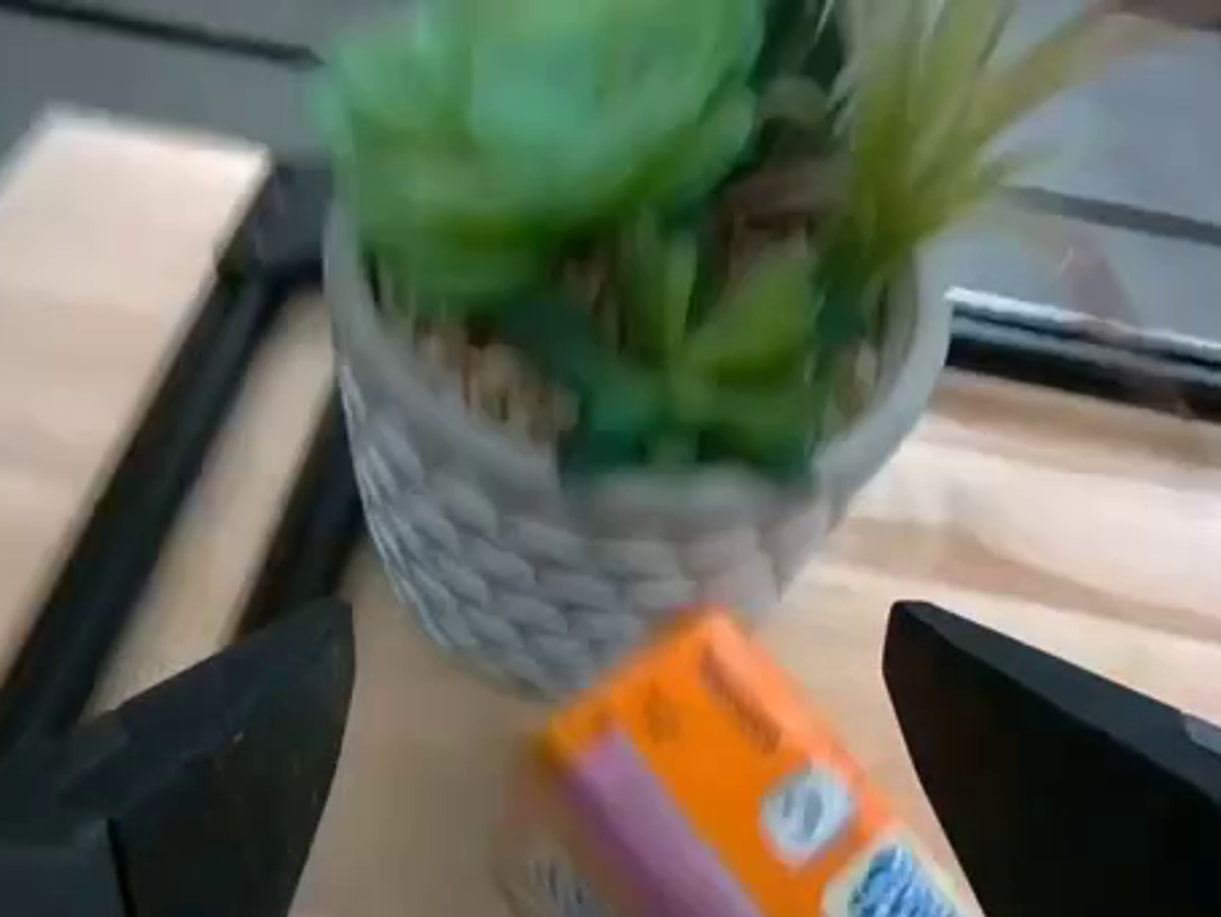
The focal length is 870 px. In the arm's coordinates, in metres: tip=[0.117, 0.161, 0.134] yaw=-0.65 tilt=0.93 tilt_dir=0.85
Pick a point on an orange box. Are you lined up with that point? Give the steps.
Orange box: pixel (765, 805)
Spot straight below the gripper: (602, 710)
Error right in the picture ≈ 0.023 m
Error up in the picture ≈ -0.014 m
Picture right, in the arm's axes = (cos(yaw), sin(yaw)) = (cos(-0.65), sin(-0.65)) = (0.796, -0.605)
Picture up, in the arm's axes = (-sin(yaw), cos(yaw)) = (0.605, 0.796)
Move = error right × picture right + error up × picture up = 0.023 × (0.796, -0.605) + (-0.014) × (0.605, 0.796) = (0.010, -0.025) m
Target = tip + move = (0.117, 0.161) + (0.010, -0.025) = (0.127, 0.136) m
Distance to move = √(0.010² + (-0.025)²) = 0.027 m
Lined up (within 0.02 m)? 0.027 ≥ 0.02, so no
